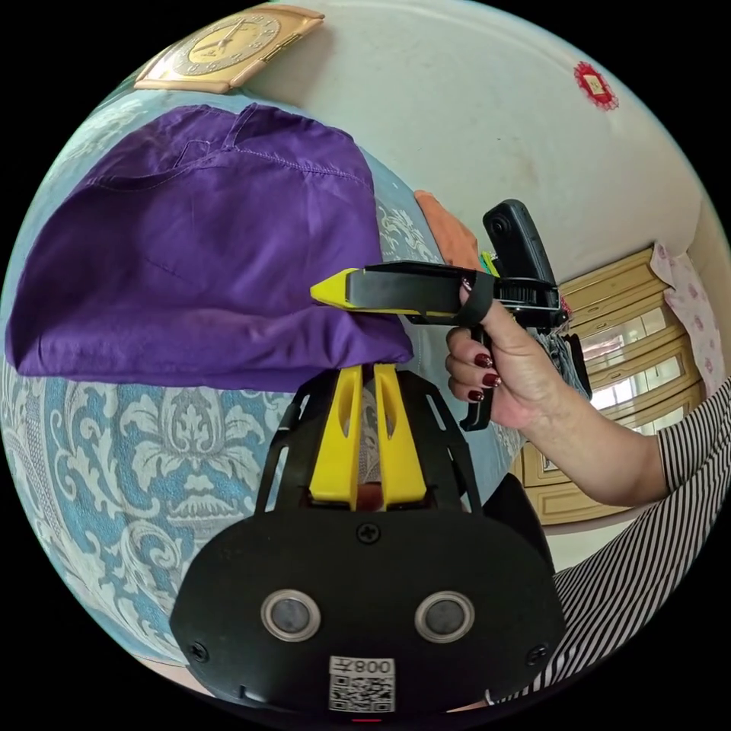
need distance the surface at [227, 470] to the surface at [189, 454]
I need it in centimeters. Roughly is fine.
3 cm.
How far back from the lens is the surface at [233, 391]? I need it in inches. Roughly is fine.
6 in.
